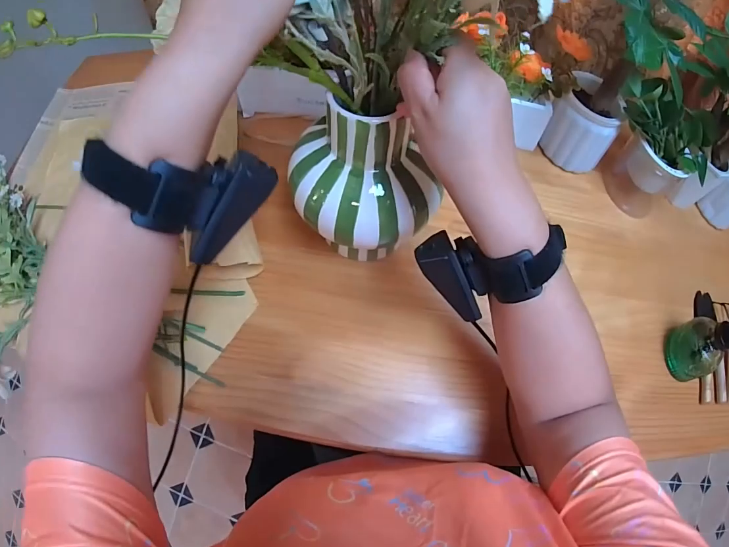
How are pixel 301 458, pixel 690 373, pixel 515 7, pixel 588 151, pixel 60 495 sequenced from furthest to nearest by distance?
pixel 515 7 → pixel 301 458 → pixel 588 151 → pixel 690 373 → pixel 60 495

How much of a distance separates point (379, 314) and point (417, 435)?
0.439ft

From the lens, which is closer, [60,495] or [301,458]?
[60,495]

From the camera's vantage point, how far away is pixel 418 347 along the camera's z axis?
41.9 centimetres

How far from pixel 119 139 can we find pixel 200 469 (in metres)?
1.099

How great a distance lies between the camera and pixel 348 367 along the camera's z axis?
1.320 feet

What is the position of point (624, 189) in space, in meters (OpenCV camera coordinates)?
(0.404, -0.124, 0.524)

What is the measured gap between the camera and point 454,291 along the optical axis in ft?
0.951

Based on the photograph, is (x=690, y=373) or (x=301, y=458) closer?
(x=690, y=373)

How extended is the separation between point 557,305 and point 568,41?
0.342m

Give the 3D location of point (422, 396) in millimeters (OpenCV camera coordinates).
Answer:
(60, 126, 400)

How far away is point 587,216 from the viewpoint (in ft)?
1.646

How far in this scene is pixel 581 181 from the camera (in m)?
0.529

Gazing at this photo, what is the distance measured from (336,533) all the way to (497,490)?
114 millimetres

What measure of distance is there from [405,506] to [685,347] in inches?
16.37

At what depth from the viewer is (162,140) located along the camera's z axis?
0.160 metres

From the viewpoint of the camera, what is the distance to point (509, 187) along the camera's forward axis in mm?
231

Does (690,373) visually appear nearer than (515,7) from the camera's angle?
Yes

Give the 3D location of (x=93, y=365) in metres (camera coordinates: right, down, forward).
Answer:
(-0.141, 0.050, 0.174)

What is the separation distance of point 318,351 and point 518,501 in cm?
24.5

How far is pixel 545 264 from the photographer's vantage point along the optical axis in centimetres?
24.4

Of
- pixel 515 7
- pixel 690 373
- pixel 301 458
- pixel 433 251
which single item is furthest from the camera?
pixel 515 7

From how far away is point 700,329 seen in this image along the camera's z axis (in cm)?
38.2
